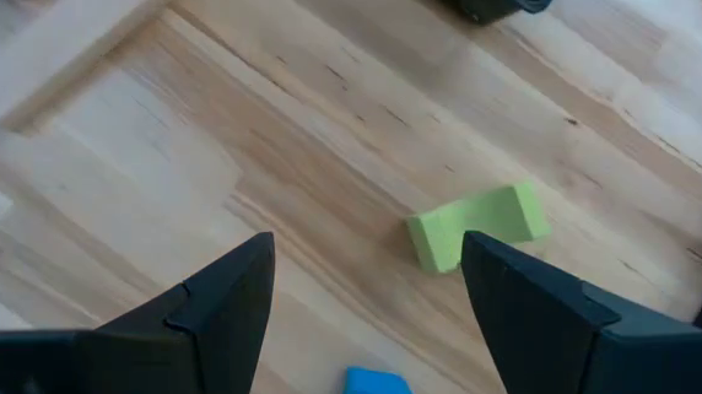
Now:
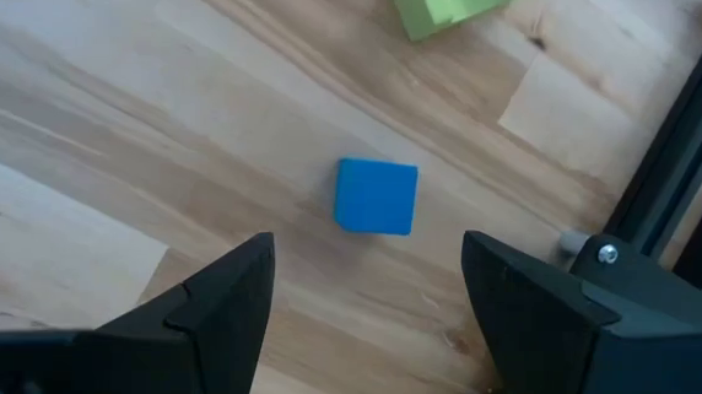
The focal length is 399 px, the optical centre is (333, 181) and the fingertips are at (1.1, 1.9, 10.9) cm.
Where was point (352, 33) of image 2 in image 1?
[367, 255]
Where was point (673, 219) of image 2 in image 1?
out of view
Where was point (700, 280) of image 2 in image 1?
out of view
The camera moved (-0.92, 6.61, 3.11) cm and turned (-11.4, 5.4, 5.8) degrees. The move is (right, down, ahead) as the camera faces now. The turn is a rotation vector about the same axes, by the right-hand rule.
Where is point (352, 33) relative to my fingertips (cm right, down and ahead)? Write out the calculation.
Match in image 1: (367, 255)
Lens distortion: small
Corrected for the turn = (367, 255) rotated by (11.4, -5.4, -5.8) degrees = (332, 173)
Disparity in y = 173 - 33 = 140 px
Pixels from centre = 173 - 181 = -8 px
Depth = (focal length * move down - pixels from centre * move ahead) / disparity = (399 * 6.61 - (-8) * 3.11) / 140 = (2637.39 - (-24.88)) / 140 = 2662.27 / 140 = 19.0 cm
Right of the camera = (x - centre x) * depth / focal length = (352 - 333) * 19.0 / 399 = 0.9 cm
Down from the camera = (y - centre y) * depth / focal length = (33 - 181) * 19.0 / 399 = -7.0 cm
From the fingertips = (right, down, depth) - fingertips = (0.9, -7.0, 19.0) - (1.1, 1.9, 10.9) = (-0.2, -8.9, 8.1) cm
Would closing now pinch that exact spot? no
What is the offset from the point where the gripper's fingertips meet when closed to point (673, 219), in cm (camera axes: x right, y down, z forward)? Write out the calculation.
Match in image 1: out of view, so can't triangulate
Depth by eye ~ 20.5 cm
Right of the camera ~ 17.7 cm
Down from the camera ~ 2.0 cm
From the fingertips = (right, down, depth) - fingertips = (17.7, 2.0, 20.5) - (1.1, 1.9, 10.9) = (16.6, 0.1, 9.6) cm
Would closing now pinch that exact spot? no
